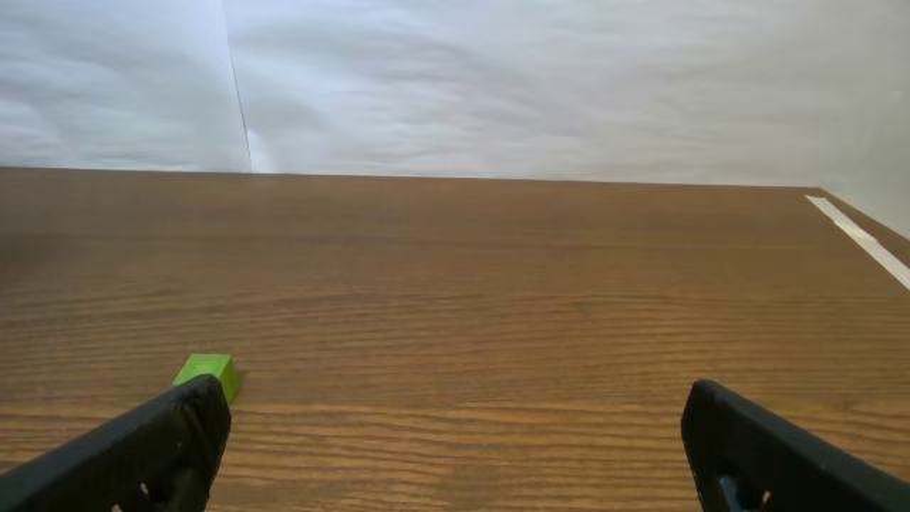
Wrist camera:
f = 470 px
### The green cube at (204, 363) left of the gripper? Reply YES or NO.
YES

### Along the gripper's pointing direction, how far is the fingertip plane from the green cube at (204, 363)?
around 6.3 inches

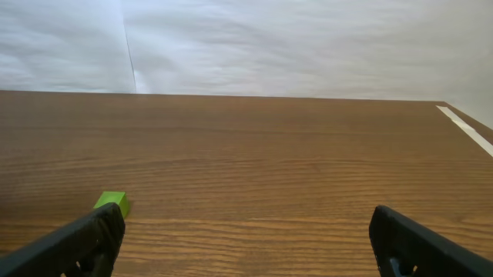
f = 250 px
### The green cube at (110, 196) left of the gripper? Reply YES or NO.
YES

### Along the gripper's pointing direction, how far is the fingertip plane from the green cube at (110, 196)?
around 6.3 inches

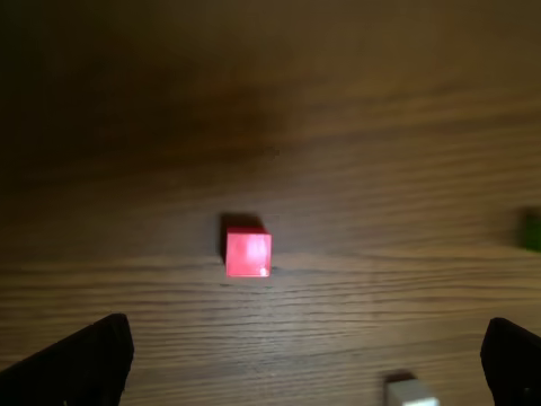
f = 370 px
### The pale grey-white cube at (411, 388) left of the gripper? Reply YES or NO.
NO

### Along the gripper's pointing direction, how far is the fingertip plane from the pale grey-white cube at (411, 388)?
around 4.5 inches

